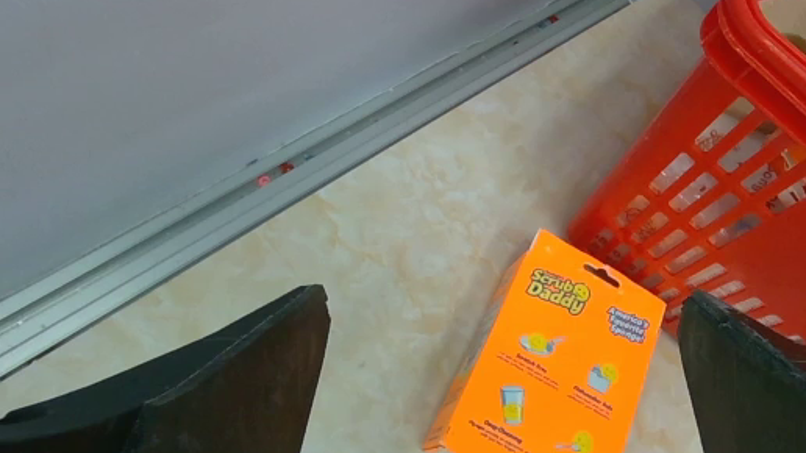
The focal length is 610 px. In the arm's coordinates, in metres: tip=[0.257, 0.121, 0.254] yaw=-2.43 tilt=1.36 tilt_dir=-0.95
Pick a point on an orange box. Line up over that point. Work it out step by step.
Orange box: pixel (538, 410)
Going straight down, the gripper lands at: (348, 435)
Gap right in the image ≈ 0.099 m
Gap up in the image ≈ 0.014 m
Image right, in the arm's axes = (cos(yaw), sin(yaw)) = (cos(-2.43), sin(-2.43)) = (-0.757, -0.653)
Image up, in the arm's axes = (-sin(yaw), cos(yaw)) = (0.653, -0.757)
Move = gap right · image right + gap up · image up = 0.099 · (-0.757, -0.653) + 0.014 · (0.653, -0.757) = (-0.066, -0.075) m
New position = tip + move = (0.257, 0.121) + (-0.066, -0.075) = (0.191, 0.046) m
Length of the move = √((-0.066)² + (-0.075)²) = 0.100 m
Already lined up (within 0.02 m)? 0.100 ≥ 0.02, so no
